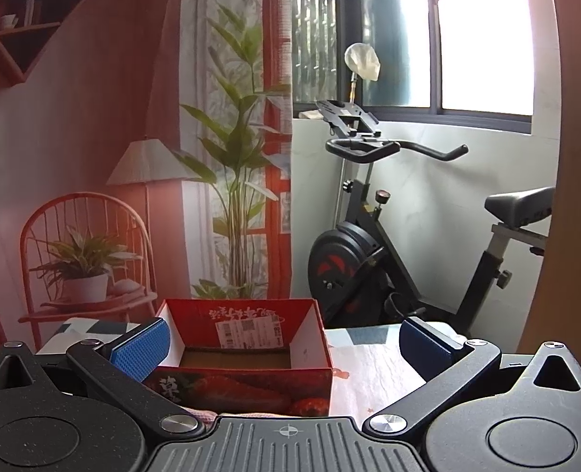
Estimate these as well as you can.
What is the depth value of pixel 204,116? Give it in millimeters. 1001 mm
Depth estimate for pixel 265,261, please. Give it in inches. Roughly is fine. 49 in
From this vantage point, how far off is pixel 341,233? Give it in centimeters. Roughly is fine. 142 cm
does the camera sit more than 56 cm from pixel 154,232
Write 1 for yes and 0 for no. 1
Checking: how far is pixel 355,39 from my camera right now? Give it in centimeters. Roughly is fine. 171 cm
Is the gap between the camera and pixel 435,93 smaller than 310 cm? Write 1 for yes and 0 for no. 1
